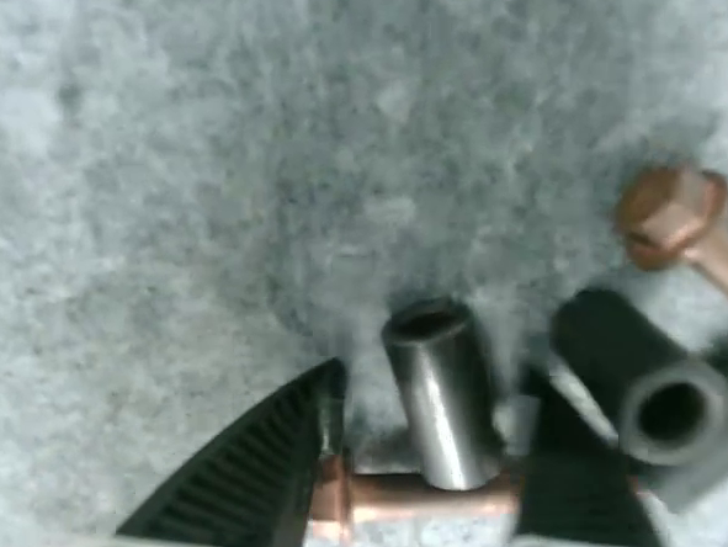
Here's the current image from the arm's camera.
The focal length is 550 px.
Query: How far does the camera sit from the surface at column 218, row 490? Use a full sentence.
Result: Relative to the camera, the surface at column 218, row 490 sits at a depth of 87 millimetres.
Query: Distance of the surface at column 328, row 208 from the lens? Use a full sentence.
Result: The surface at column 328, row 208 sits 94 millimetres from the camera.
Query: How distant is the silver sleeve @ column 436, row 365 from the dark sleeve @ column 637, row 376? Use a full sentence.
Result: The real-world distance between the dark sleeve @ column 637, row 376 and the silver sleeve @ column 436, row 365 is approximately 33 millimetres.
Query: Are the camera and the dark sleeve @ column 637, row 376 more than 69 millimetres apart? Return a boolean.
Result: True
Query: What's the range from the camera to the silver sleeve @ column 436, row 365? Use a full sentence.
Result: The silver sleeve @ column 436, row 365 lies at roughly 99 millimetres from the camera.
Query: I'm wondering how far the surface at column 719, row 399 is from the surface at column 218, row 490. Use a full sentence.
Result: Going straight from the surface at column 218, row 490 to the surface at column 719, row 399 covers 82 millimetres.
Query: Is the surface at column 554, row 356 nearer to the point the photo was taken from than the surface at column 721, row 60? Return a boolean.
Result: False
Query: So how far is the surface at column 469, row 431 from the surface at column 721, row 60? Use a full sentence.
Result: Taking depth into account, the surface at column 469, row 431 and the surface at column 721, row 60 are 74 millimetres apart.
